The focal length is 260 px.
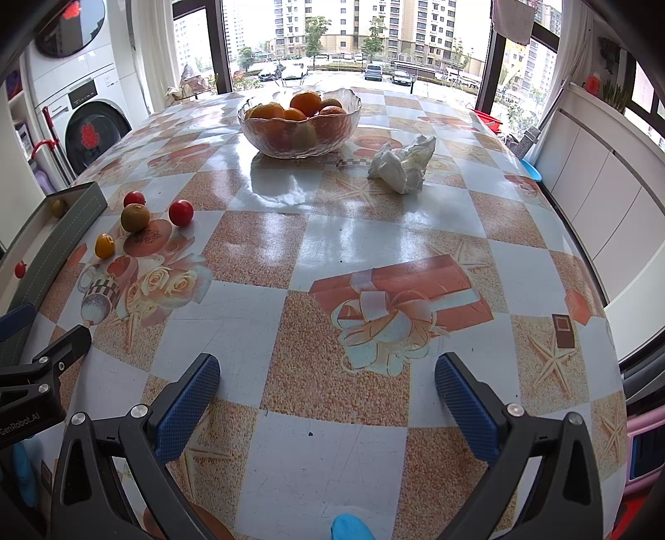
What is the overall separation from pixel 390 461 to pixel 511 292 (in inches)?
4.87

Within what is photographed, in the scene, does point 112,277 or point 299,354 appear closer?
point 299,354

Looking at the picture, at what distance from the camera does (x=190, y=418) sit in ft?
0.251

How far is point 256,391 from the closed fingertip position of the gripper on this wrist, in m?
0.042

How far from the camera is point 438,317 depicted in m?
0.125

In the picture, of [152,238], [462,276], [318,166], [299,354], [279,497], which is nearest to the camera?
[279,497]

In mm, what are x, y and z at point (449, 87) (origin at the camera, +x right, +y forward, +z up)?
(1635, 2328, 2613)

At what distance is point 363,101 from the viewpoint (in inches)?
13.73

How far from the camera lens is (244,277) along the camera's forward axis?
142 millimetres

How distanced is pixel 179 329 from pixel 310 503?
0.109 meters

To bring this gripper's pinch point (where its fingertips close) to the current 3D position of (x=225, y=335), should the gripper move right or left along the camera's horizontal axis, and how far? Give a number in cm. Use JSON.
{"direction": "left", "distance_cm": 5.2}

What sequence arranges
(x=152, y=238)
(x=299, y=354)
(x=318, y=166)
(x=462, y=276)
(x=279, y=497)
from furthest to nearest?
1. (x=318, y=166)
2. (x=152, y=238)
3. (x=462, y=276)
4. (x=299, y=354)
5. (x=279, y=497)

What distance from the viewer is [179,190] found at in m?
0.202

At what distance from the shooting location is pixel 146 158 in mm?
265

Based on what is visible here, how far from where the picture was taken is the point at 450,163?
0.728 ft

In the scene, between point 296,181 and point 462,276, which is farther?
point 296,181

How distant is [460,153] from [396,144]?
0.079 meters

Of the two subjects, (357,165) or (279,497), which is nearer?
(279,497)

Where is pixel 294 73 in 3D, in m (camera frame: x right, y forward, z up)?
(-0.450, 2.711, 3.017)

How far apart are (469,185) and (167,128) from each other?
496 mm

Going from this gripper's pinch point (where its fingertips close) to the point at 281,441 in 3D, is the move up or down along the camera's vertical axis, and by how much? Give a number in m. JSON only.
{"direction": "down", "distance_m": 0.030}

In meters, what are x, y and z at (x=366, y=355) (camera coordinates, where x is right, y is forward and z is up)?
(0.019, 0.116, -0.033)

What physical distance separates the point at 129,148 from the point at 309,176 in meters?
0.401

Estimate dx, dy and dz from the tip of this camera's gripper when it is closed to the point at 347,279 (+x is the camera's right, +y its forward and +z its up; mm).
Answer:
(11, 11, 39)

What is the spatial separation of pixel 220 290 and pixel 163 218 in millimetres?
107

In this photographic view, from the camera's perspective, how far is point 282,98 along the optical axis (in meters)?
0.238

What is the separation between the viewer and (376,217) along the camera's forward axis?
17.1cm
